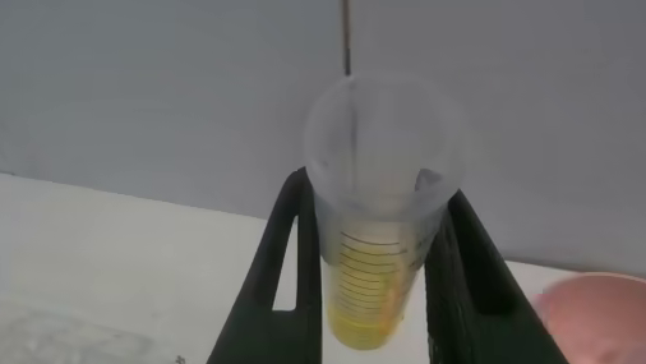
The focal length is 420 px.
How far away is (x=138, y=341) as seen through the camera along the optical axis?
1.186 feet

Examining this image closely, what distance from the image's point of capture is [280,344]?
0.238 feet

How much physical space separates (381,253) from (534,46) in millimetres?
216

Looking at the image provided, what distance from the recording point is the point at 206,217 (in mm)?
463

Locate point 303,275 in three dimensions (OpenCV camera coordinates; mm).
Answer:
(-4, 21, 91)

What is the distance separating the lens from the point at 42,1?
1.109ft

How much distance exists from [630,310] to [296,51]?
0.31 meters

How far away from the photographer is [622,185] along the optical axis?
1.003 ft

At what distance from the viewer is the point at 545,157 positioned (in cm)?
30.8

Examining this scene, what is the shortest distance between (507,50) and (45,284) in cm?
45.9

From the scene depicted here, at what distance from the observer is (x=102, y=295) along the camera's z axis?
39.8 centimetres

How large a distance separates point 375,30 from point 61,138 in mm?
366

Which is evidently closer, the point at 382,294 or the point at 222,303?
the point at 382,294

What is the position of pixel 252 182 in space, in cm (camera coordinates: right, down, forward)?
(-7.1, 0.0, 41.9)

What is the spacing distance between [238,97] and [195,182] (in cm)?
13.2

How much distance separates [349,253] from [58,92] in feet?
1.34

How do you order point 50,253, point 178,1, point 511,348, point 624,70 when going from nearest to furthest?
point 511,348 < point 624,70 < point 178,1 < point 50,253

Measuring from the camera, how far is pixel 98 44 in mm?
353

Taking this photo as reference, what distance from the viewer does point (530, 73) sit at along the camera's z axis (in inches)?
10.56

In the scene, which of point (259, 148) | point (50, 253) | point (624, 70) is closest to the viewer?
point (624, 70)

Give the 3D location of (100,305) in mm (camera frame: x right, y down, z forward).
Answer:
(-210, 117, 390)

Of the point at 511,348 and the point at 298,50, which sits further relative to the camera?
the point at 298,50
